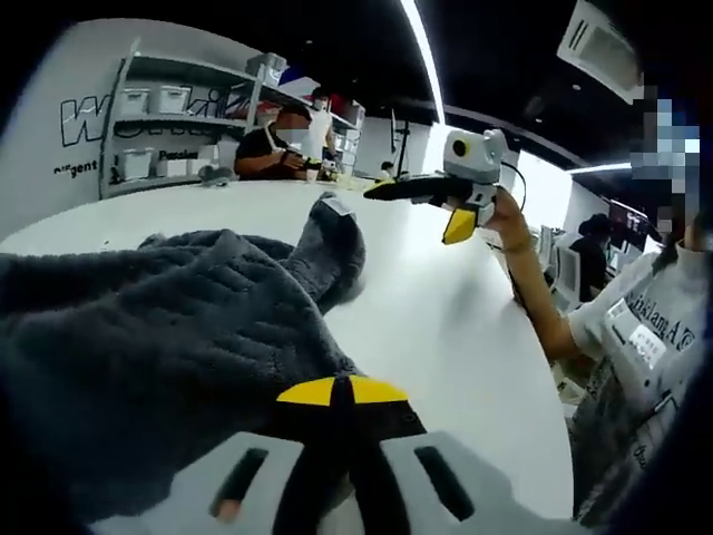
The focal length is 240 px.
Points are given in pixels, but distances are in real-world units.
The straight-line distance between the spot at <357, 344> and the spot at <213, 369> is 10 centimetres.
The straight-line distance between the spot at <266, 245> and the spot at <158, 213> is 36 centimetres.
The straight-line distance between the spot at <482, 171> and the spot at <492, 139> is 5 centimetres.
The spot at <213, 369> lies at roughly 10 centimetres from the camera.
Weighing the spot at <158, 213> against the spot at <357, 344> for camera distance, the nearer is the spot at <357, 344>.
